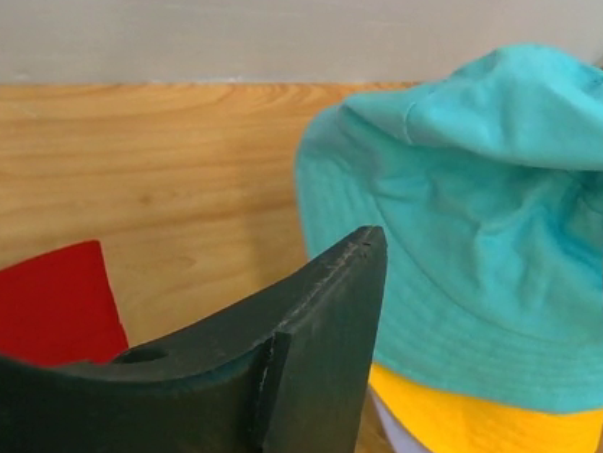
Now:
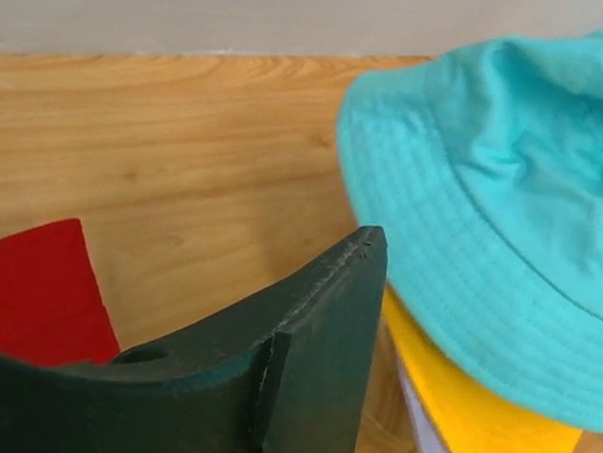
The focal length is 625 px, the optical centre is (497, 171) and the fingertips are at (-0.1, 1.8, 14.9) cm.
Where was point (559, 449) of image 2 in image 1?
[547, 449]
